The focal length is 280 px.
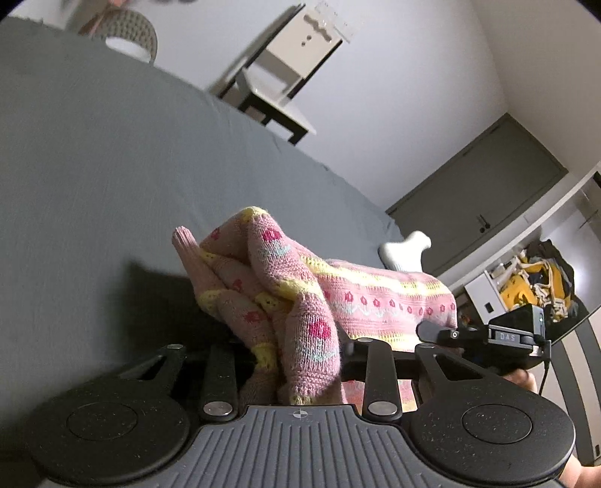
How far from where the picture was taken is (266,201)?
35.2 centimetres

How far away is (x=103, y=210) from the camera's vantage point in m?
0.162

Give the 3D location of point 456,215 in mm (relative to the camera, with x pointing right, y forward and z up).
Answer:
(1441, 2314, 422)

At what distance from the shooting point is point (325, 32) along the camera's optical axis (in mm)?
1189

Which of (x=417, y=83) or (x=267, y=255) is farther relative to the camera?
(x=417, y=83)

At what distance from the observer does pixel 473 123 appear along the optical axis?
2.105 meters

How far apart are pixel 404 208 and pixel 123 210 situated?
9.195 ft

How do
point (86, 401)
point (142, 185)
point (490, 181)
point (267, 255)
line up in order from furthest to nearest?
point (490, 181) > point (142, 185) > point (267, 255) > point (86, 401)

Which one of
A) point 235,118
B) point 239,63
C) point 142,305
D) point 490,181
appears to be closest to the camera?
point 142,305

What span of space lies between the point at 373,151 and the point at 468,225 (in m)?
1.106

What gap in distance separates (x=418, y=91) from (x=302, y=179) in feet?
6.157

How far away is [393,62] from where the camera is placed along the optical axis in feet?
4.853

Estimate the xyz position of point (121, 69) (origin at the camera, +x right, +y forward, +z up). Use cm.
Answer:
(-25.9, 26.7, 27.5)

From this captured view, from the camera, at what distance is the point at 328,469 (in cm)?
4.6

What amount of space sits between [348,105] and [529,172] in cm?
185.4

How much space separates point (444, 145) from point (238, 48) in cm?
201.4

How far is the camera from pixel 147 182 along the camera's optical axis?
211 millimetres

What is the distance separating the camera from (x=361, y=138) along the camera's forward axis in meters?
1.956

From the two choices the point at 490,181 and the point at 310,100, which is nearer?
the point at 310,100

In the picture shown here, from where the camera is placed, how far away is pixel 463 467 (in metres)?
0.039

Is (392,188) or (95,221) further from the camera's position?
(392,188)

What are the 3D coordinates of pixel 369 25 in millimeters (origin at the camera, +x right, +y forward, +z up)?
(413, 1223, 1440)

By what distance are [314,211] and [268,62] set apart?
1309 mm
